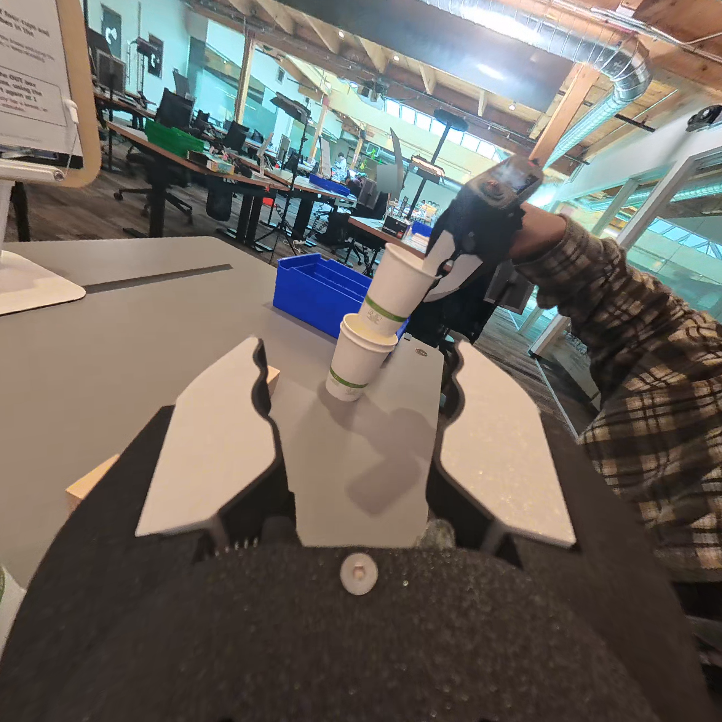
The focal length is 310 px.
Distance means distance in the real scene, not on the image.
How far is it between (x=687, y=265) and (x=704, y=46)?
203.8 cm

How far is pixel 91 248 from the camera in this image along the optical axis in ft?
1.914

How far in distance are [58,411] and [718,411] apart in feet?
2.191

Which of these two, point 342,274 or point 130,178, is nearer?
point 342,274

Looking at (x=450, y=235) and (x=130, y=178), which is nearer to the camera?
(x=450, y=235)

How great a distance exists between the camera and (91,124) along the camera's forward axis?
0.414 m

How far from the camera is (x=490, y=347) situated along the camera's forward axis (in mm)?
3740

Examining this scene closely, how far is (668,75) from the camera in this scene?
9.223ft

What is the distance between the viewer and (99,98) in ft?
10.628

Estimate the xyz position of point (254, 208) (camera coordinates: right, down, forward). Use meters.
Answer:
(-1.123, -1.639, 3.286)

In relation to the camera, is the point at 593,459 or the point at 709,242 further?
the point at 709,242

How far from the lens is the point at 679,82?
2.820 meters

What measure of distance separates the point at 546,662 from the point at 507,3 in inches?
168.58

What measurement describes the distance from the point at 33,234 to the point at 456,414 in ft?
9.441

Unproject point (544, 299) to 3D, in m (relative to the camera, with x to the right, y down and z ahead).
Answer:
(0.262, -0.089, 0.436)

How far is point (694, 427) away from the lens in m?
0.328

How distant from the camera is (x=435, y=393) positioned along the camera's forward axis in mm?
631

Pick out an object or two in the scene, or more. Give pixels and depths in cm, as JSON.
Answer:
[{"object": "plaid sleeve", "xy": [649, 392], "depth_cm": 36.9}, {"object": "sheet", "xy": [35, 96], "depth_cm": 35.2}, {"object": "held cup", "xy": [395, 289], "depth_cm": 39.8}, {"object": "blue bin", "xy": [317, 293], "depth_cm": 62.9}]
